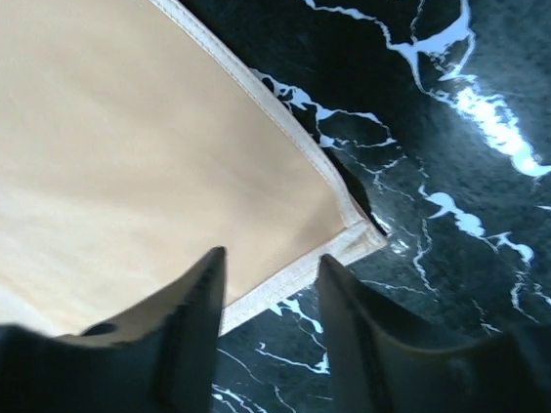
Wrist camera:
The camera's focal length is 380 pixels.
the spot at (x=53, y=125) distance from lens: 0.20 m.
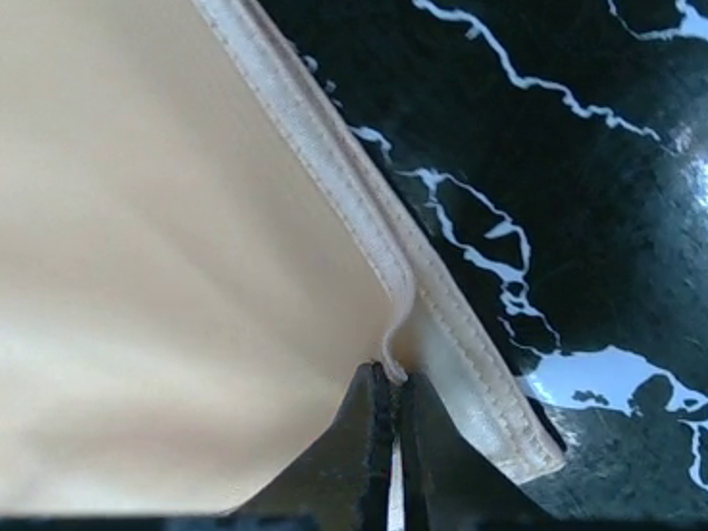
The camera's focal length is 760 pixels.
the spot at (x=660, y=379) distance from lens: 0.14 m.
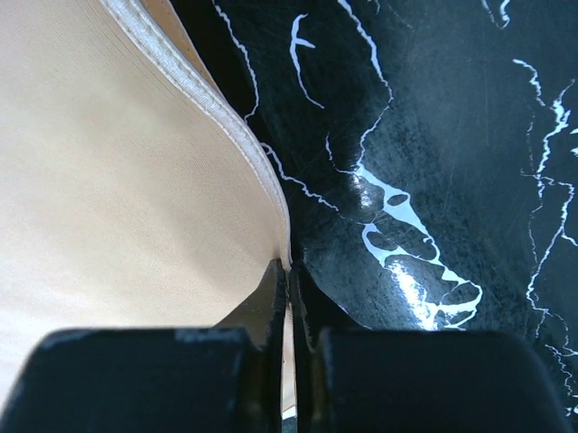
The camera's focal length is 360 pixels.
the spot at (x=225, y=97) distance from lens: 0.11 m.
